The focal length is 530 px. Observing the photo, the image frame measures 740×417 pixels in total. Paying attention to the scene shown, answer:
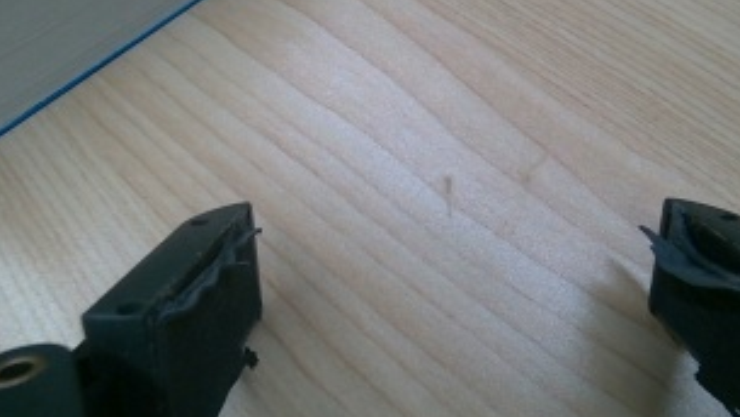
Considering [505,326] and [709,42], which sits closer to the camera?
[505,326]

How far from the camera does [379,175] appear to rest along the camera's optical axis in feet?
0.385

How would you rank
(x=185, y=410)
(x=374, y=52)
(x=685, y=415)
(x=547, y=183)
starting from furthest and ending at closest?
(x=374, y=52) > (x=547, y=183) > (x=685, y=415) > (x=185, y=410)

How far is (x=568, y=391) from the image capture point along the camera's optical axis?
9.4cm

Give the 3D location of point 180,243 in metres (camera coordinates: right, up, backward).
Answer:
(-0.027, -0.005, -0.077)

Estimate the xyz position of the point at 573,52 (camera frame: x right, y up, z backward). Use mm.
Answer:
(53, 40, -131)

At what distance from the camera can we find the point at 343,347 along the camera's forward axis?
0.100m

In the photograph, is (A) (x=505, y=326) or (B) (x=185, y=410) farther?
(A) (x=505, y=326)

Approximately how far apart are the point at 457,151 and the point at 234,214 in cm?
5.5

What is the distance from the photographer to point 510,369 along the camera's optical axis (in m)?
0.096

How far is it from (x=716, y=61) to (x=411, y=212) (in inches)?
3.53

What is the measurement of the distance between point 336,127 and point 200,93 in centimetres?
3.5

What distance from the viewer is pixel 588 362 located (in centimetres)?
9.6

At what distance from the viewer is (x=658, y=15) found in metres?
0.135

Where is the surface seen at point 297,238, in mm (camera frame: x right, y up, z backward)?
(-15, -6, -111)

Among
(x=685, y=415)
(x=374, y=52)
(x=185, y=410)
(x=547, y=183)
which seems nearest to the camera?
(x=185, y=410)

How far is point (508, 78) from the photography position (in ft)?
0.420

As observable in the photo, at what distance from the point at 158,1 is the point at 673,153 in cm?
13.2

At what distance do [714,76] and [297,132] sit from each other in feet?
0.343

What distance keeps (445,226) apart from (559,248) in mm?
24

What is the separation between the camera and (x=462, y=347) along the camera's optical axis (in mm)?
99

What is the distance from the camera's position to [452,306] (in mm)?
102
